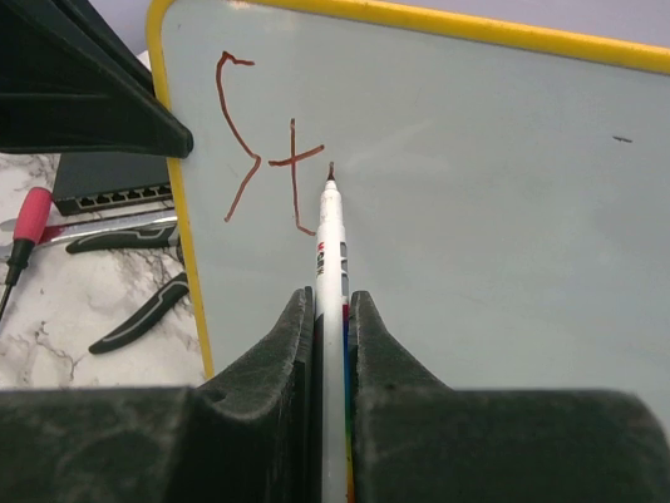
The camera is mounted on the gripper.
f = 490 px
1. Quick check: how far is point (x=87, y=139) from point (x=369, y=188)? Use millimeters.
118
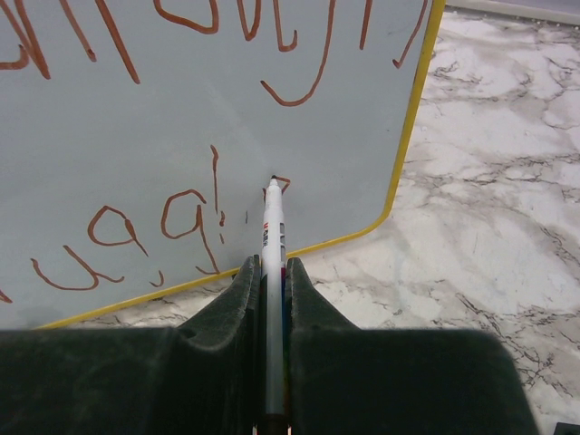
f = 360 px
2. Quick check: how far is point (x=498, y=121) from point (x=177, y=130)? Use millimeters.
322
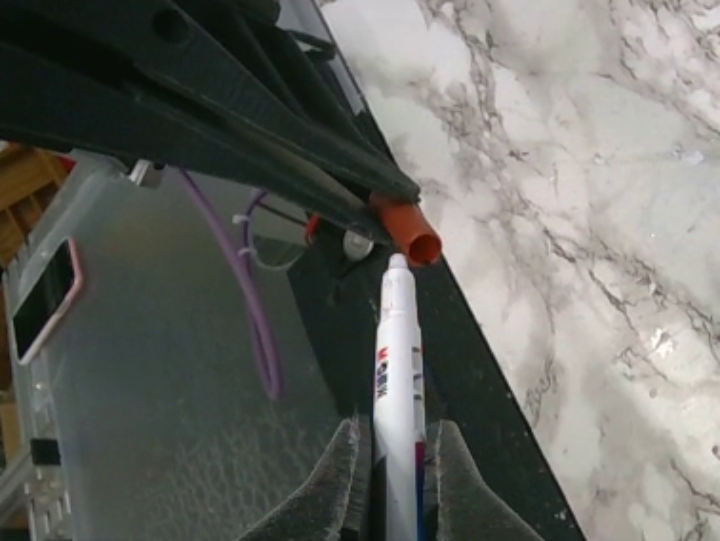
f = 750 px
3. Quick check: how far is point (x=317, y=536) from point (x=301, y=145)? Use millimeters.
143
